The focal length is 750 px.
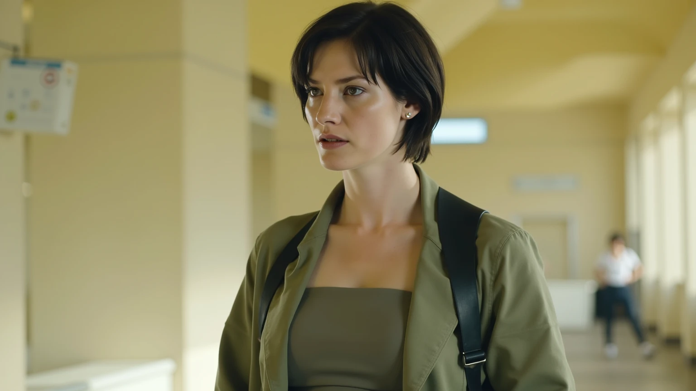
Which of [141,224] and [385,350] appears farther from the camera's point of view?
[141,224]

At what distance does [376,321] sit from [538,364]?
38cm

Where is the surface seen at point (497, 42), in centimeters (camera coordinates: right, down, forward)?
(330, -337, 1650)

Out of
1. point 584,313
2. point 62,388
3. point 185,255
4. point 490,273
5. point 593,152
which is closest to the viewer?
point 490,273

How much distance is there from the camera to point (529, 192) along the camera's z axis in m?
19.3

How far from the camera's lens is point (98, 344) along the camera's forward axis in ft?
18.3

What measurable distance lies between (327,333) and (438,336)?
0.27 metres

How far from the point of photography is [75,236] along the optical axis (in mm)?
5621

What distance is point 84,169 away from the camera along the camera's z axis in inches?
221

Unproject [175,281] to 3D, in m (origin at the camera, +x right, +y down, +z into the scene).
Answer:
(-1.28, 0.64, 5.54)

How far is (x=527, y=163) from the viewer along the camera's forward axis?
19.4 meters

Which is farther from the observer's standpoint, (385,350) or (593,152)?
(593,152)

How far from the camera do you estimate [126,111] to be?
5.60 m

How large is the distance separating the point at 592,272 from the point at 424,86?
1856 cm

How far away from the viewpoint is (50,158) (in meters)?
5.63

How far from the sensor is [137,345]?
18.2 feet

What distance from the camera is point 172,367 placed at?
5453 millimetres

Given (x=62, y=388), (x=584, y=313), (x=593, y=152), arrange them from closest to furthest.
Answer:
(x=62, y=388) → (x=584, y=313) → (x=593, y=152)

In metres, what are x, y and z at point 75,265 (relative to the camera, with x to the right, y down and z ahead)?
(-2.04, 0.53, 5.61)

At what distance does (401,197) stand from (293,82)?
43 centimetres

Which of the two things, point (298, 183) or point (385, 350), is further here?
point (298, 183)

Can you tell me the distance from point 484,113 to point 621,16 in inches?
223

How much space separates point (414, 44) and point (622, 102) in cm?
1880
